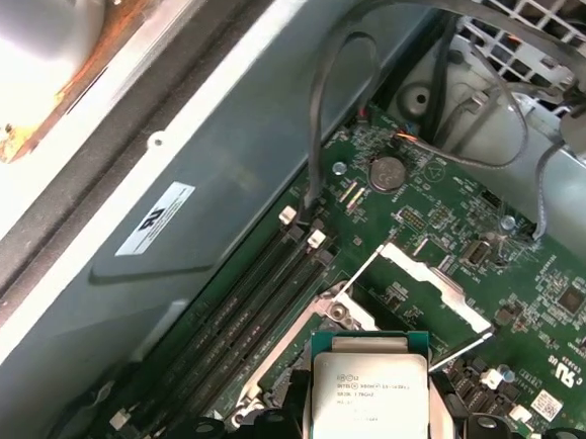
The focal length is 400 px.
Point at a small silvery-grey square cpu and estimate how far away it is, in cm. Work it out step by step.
Pixel: (366, 393)
Edges: (312, 396), (427, 396)
Size in the image = 427 - 312 = 115 px
True size ~ 4.3 cm
Distance = focal length * true size / size in the image = 400 * 4.3 / 115 = 15.0 cm
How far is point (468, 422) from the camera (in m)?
0.111
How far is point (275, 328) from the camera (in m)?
0.228
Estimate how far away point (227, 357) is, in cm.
22.6
